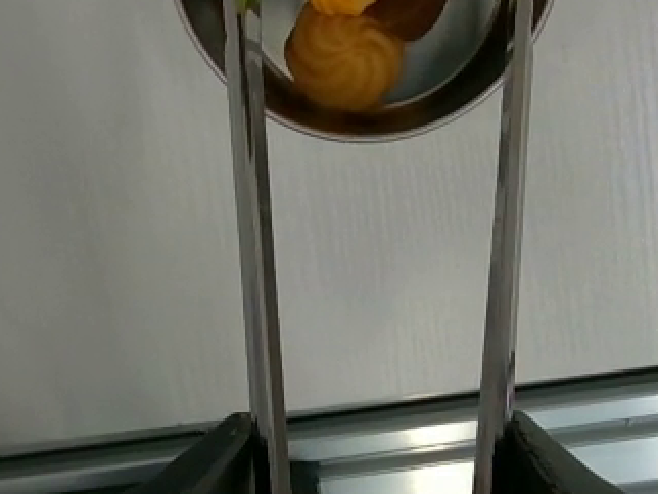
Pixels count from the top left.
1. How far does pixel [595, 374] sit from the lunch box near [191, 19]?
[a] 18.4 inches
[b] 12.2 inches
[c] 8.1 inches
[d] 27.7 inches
[c] 8.1 inches
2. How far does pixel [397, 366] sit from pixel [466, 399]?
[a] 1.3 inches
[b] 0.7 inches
[a] 1.3 inches
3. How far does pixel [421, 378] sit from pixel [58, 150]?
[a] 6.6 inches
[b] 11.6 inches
[a] 6.6 inches
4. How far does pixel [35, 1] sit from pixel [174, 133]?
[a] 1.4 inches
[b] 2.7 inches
[b] 2.7 inches
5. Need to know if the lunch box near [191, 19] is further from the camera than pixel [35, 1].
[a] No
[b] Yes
[a] No
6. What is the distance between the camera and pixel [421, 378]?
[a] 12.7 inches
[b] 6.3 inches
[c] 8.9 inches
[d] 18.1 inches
[a] 12.7 inches
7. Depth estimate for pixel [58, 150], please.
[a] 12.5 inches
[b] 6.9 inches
[a] 12.5 inches
